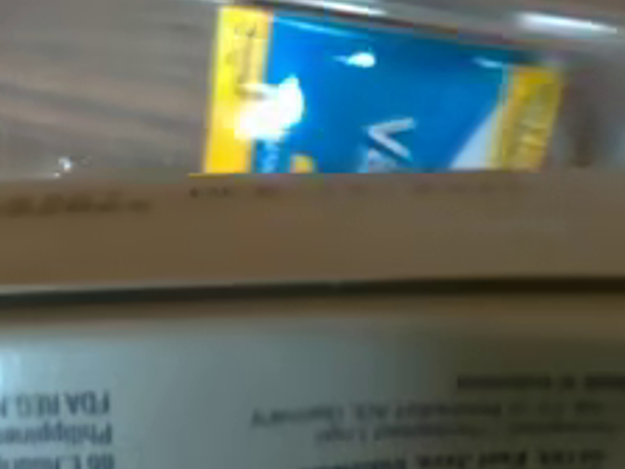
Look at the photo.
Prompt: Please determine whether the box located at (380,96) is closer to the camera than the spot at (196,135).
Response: Yes

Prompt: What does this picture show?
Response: It is a blurry close-up of a pale surface with upside-down printed text, a brown cardboard-like band above it, and a shiny blue and yellow packet partly hidden behind that.

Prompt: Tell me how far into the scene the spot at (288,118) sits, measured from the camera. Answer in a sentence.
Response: The spot at (288,118) lies at roughly 22.5 centimeters from the camera.

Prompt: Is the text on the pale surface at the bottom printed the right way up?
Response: No, that text is upside down.

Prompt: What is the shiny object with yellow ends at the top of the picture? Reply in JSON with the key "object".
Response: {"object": "packet"}

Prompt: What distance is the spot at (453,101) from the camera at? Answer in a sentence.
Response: The camera sees the spot at (453,101) at a depth of 22.2 centimeters.

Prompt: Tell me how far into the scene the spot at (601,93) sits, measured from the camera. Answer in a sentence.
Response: From the lens, the spot at (601,93) is about 25.2 centimeters away.

